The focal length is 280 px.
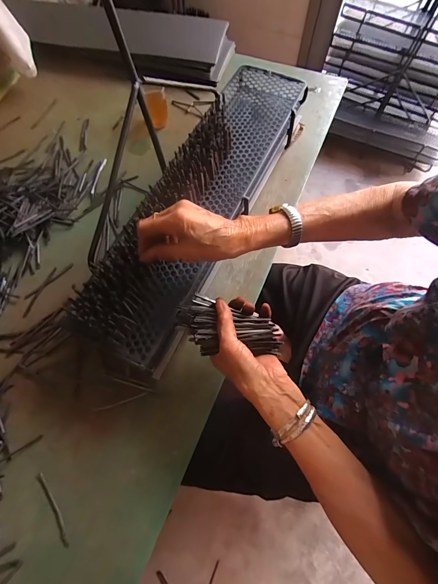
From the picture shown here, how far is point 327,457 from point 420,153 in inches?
59.20

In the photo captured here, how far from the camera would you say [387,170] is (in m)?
1.359

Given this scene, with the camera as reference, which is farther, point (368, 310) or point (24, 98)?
point (24, 98)

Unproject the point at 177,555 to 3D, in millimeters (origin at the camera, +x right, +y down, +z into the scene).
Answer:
(-119, 762, 815)

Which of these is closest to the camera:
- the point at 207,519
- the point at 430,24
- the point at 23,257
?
the point at 23,257

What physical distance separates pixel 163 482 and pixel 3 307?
387 millimetres

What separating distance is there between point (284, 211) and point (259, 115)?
0.280 m

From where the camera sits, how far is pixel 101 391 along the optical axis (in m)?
0.430

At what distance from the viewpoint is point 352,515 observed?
26.3 centimetres

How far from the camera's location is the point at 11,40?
60.3 cm

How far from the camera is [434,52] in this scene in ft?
3.753

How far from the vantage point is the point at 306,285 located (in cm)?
57.1

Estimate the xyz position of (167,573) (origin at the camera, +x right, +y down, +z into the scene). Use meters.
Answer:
(-0.148, 0.805, 0.805)

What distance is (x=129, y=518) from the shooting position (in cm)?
36.4

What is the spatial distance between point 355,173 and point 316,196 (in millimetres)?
236

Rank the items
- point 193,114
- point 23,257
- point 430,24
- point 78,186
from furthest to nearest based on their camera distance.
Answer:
point 430,24 > point 193,114 > point 78,186 > point 23,257

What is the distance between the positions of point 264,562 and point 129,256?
958 millimetres

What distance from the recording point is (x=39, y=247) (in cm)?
53.3

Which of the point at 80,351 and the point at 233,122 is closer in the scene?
the point at 80,351

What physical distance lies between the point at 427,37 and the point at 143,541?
1.762 metres

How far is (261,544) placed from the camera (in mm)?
835

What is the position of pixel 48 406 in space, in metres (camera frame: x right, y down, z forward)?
(-0.256, 0.172, 0.422)
